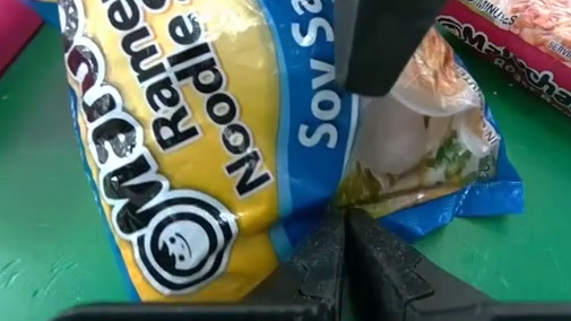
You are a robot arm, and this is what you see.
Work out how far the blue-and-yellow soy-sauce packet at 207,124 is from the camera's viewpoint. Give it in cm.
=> 8.5 centimeters
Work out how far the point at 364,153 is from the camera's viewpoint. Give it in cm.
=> 9.7 centimeters
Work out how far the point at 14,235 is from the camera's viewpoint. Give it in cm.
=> 11.7 centimeters
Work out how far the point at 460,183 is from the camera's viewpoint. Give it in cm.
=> 10.5 centimeters
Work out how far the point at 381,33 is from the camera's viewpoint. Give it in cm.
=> 6.8 centimeters
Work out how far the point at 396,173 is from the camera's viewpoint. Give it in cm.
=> 10.1 centimeters
